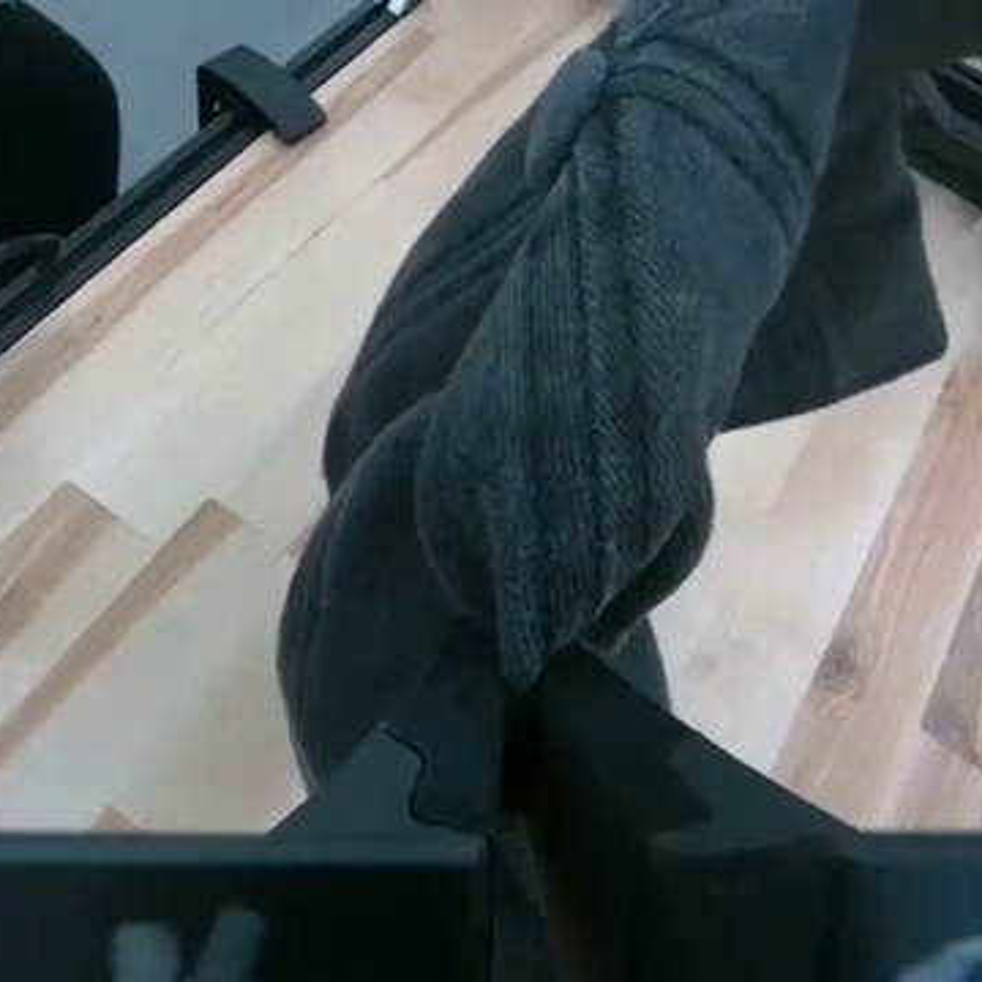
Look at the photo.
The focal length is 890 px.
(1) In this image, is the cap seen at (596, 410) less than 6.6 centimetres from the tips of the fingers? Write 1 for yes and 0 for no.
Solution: 1
